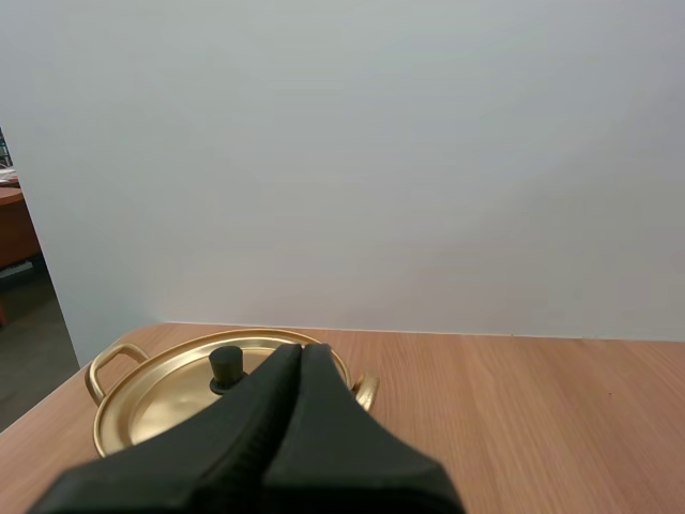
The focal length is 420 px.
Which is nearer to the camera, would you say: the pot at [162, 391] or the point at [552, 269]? the pot at [162, 391]
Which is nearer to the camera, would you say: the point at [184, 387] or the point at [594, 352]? the point at [184, 387]
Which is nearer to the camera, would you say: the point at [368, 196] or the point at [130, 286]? the point at [368, 196]
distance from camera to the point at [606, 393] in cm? 38.7 cm
